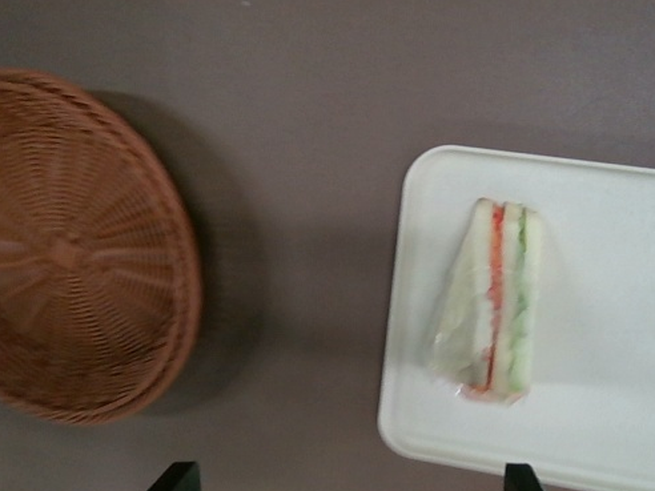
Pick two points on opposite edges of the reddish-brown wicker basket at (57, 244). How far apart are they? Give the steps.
Actual size ≈ 27.3 cm
Edge pixels: (83, 92), (83, 422)
Size in pixels = 422 - 92 = 330 px
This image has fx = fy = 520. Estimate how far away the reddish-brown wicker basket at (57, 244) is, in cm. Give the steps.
Depth = focal length × actual size / size in pixels = 520 × 27.3 / 330 = 43.0 cm
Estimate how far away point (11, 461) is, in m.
0.558
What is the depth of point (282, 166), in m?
0.411
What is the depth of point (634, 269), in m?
0.384
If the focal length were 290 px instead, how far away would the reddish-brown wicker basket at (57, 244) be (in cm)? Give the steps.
Depth = focal length × actual size / size in pixels = 290 × 27.3 / 330 = 24.0 cm
